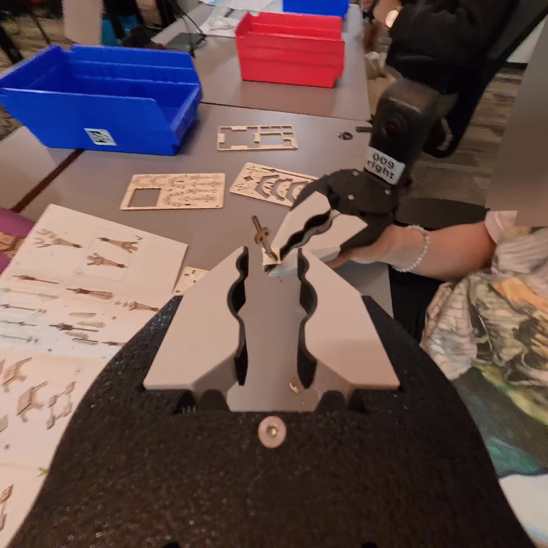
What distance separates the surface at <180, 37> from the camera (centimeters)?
83.2 centimeters

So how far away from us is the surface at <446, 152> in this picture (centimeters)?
103.5 centimeters

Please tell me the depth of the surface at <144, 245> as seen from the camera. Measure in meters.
0.311 meters

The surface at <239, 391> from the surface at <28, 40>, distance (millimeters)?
4817 millimeters

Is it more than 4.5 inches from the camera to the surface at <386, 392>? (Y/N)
N

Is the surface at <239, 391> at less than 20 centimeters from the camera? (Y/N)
N

